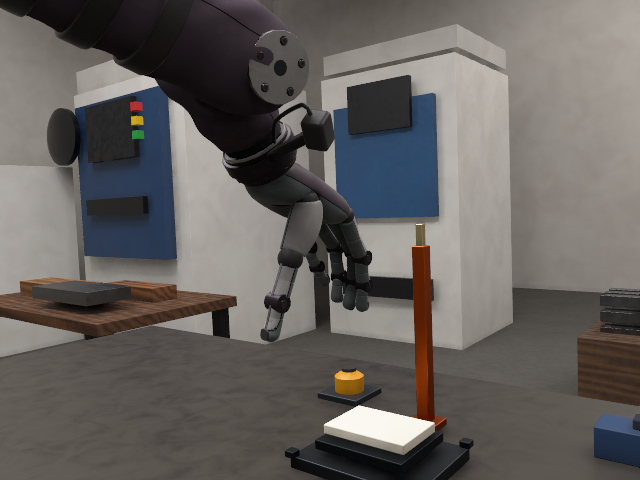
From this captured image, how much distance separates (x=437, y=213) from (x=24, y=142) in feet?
16.475

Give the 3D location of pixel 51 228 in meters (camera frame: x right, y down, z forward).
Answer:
(-2.548, -0.109, 5.287)

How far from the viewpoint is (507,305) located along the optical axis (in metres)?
5.378

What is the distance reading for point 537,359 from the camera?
165.91 inches

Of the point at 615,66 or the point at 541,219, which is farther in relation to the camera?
the point at 541,219

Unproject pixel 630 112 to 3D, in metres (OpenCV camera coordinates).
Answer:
(3.717, -1.527, 6.670)

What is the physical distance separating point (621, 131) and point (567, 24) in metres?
1.528

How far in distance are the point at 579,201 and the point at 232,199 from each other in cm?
470.5

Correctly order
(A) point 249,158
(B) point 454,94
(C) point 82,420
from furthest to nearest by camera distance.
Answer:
(B) point 454,94 → (C) point 82,420 → (A) point 249,158

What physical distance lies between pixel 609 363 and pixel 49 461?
2878 mm

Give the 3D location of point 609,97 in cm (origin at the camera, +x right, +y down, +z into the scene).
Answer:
(353.2, -173.8, 679.7)

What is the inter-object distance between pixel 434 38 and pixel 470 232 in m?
1.626

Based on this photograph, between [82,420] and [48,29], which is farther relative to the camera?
[48,29]

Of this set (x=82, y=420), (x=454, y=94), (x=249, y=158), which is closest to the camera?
(x=249, y=158)

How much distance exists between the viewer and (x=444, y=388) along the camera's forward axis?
1.101 metres

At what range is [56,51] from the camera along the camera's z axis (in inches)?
272.83

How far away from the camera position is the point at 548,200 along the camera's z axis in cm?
732.3

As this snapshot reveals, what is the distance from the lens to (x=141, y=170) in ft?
14.796

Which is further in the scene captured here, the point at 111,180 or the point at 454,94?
the point at 111,180

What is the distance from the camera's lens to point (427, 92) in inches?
180.66

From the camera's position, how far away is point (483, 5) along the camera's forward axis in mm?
7668

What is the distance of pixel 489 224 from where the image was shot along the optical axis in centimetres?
500.6

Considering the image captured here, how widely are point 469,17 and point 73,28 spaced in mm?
8385
